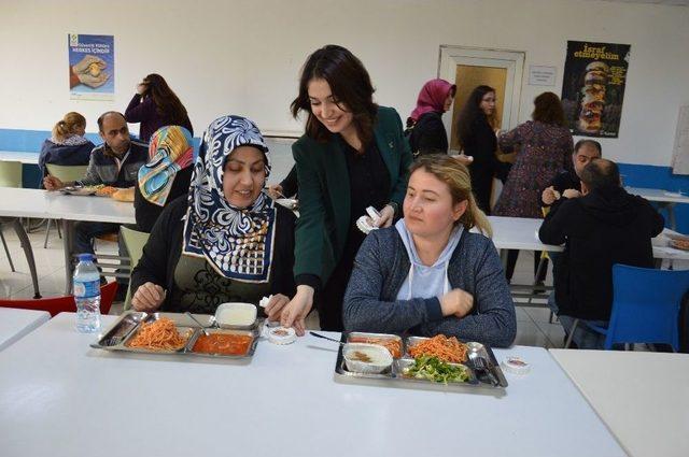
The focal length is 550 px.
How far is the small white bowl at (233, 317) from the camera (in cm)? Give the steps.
Edges: (214, 315), (257, 316)
Real span parallel to the image plane ≈ 13.7 cm
Span in pixels = √((257 − 214)² + (316 − 315)²) = 43 px
Distance = focal length × real span ÷ span in pixels = 550 × 13.7 ÷ 43 = 175.2 cm
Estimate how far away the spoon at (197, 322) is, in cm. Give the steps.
Edges: (186, 311), (205, 330)
Real span parallel to the image plane ≈ 8.2 cm
Span in pixels = √((205 − 186)² + (330 − 311)²) = 27 px
Distance = focal length × real span ÷ span in pixels = 550 × 8.2 ÷ 27 = 167.0 cm
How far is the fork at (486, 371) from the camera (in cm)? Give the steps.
Edges: (479, 356), (493, 386)
Real span parallel to the image plane ≈ 8.9 cm
Span in pixels = √((493 − 479)² + (386 − 356)²) = 33 px
Distance = focal length × real span ÷ span in pixels = 550 × 8.9 ÷ 33 = 148.3 cm
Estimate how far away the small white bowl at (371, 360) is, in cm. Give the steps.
Edges: (343, 357), (393, 360)
Real span parallel to the image plane ≈ 13.6 cm
Span in pixels = √((393 − 343)² + (360 − 357)²) = 50 px
Distance = focal length × real span ÷ span in pixels = 550 × 13.6 ÷ 50 = 149.6 cm
